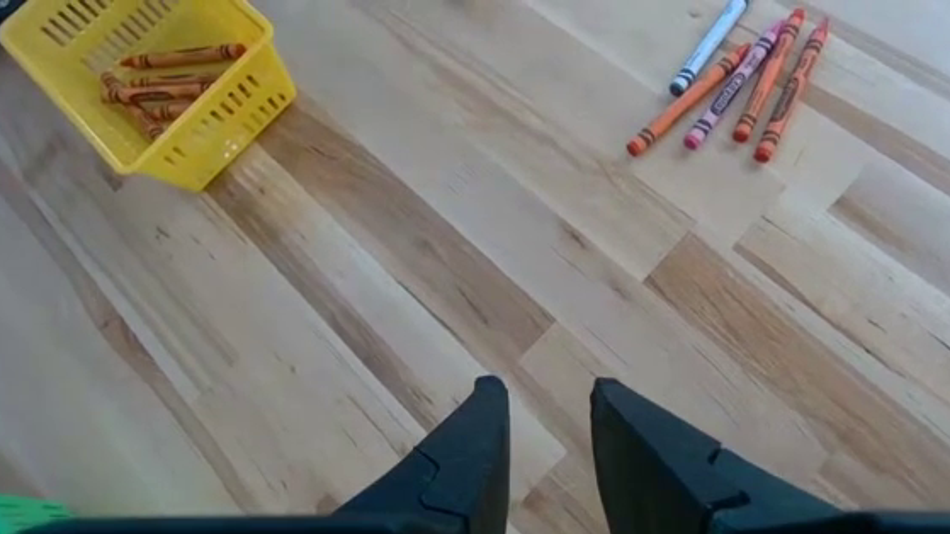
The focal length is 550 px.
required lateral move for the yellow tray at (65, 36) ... left
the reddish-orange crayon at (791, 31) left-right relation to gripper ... right
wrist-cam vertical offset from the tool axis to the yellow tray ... 9 centimeters up
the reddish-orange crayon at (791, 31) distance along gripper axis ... 24 centimeters
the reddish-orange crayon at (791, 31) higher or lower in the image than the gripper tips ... higher
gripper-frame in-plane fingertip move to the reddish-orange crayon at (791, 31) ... 15 centimeters right, 9 centimeters up
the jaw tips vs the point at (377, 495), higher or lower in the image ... higher
